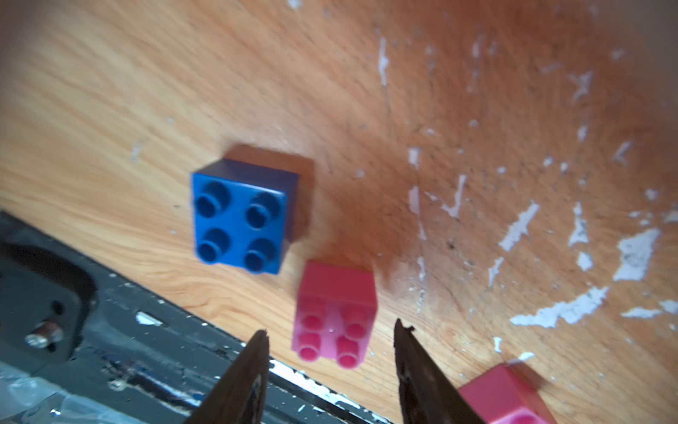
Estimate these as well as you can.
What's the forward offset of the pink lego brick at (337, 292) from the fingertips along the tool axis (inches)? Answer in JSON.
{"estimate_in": 0.3}
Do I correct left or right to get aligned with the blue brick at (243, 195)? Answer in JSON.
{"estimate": "left"}
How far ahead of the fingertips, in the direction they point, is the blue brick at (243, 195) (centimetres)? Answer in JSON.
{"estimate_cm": 0.9}
